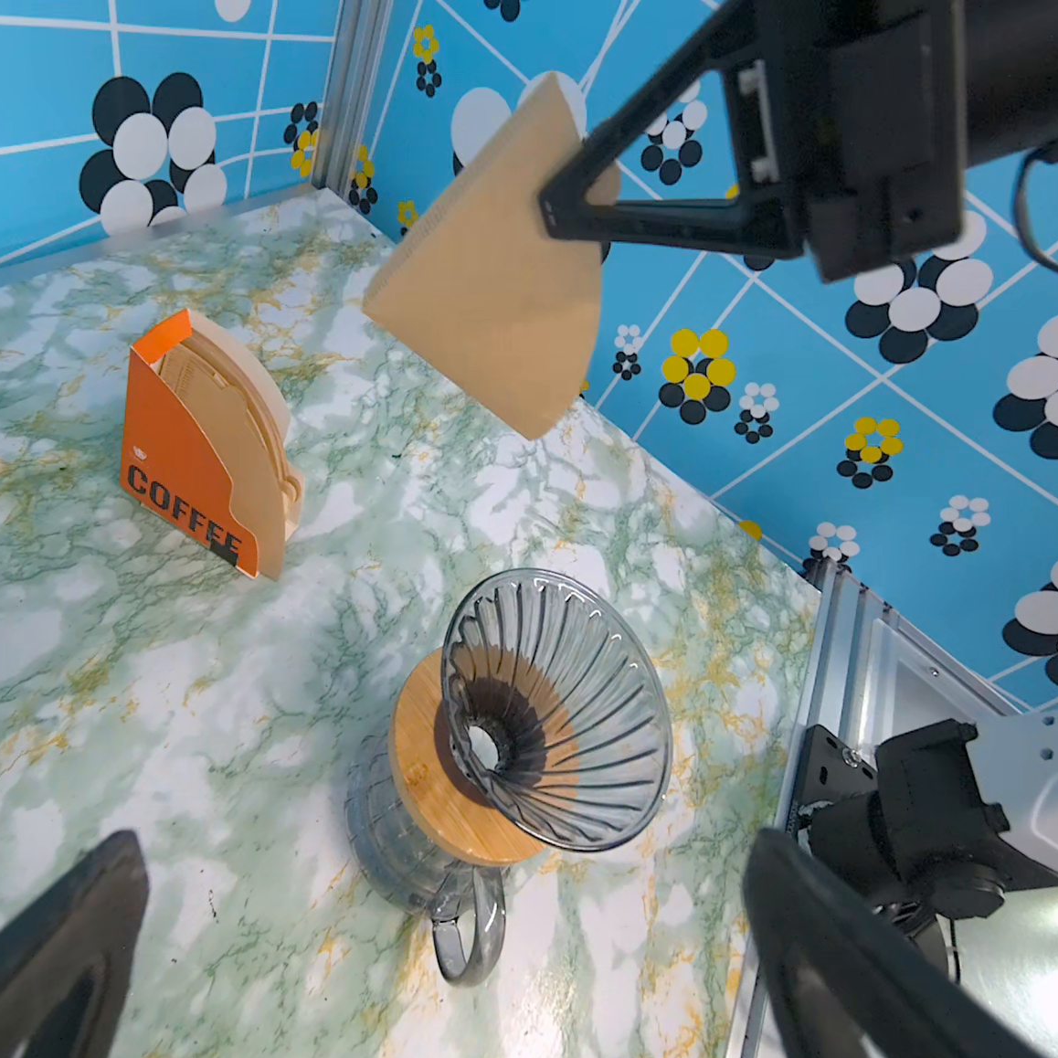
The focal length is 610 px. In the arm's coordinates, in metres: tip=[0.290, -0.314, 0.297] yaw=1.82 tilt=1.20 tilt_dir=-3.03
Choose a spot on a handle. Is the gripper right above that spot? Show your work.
Handle: at (461, 968)
Where the gripper would land: (237, 1005)
Error right in the image ≈ 0.101 m
Error up in the image ≈ 0.012 m
Image right, in the arm's axes = (cos(yaw), sin(yaw)) = (cos(1.82), sin(1.82)) = (-0.247, 0.969)
Image up, in the arm's axes = (-sin(yaw), cos(yaw)) = (-0.969, -0.247)
Move = error right · image right + error up · image up = 0.101 · (-0.247, 0.969) + 0.012 · (-0.969, -0.247) = (-0.037, 0.095) m
Goal = tip + move = (0.290, -0.314) + (-0.037, 0.095) = (0.253, -0.219) m
Length of the move = √((-0.037)² + 0.095²) = 0.102 m
Lined up (within 0.02 m)? 0.102 ≥ 0.02, so no
